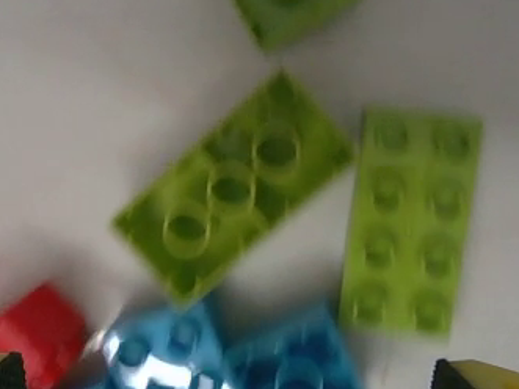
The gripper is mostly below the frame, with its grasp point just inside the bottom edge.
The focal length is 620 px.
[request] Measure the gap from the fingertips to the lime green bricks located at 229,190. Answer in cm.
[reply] Approximately 7.7 cm
